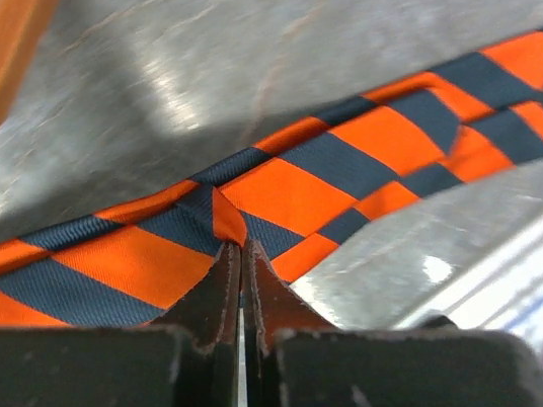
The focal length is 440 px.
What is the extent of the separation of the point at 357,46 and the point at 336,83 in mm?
18

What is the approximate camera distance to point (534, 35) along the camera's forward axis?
21.7cm

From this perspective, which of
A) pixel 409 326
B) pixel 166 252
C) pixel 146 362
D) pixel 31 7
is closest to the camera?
pixel 146 362

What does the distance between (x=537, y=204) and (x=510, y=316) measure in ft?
0.25

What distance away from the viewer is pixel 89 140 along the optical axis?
162 millimetres

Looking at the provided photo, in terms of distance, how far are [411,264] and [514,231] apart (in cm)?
7.0

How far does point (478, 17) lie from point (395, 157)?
74 mm

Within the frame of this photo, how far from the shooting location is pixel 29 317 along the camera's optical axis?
0.17m

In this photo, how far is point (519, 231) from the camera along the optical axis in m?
0.26

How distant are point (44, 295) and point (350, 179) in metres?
0.14

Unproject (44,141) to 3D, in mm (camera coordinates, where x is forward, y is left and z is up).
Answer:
(156, 84, 23)

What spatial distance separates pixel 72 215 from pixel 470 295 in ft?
0.74

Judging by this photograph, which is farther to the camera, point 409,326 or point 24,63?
point 409,326

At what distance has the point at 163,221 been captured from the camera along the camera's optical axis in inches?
6.97

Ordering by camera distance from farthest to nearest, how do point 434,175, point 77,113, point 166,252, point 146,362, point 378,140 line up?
point 434,175 > point 378,140 > point 166,252 > point 77,113 > point 146,362

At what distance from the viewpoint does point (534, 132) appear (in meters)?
0.24

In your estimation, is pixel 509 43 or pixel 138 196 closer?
pixel 138 196

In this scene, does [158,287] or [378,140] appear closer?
[158,287]

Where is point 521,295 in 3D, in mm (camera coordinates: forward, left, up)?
(283, -157, -58)

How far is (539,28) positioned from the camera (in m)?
0.22

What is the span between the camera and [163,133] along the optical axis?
17.1 centimetres

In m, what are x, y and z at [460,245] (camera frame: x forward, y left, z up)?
(0.250, -0.105, -0.023)

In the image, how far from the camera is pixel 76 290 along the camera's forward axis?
0.559 feet
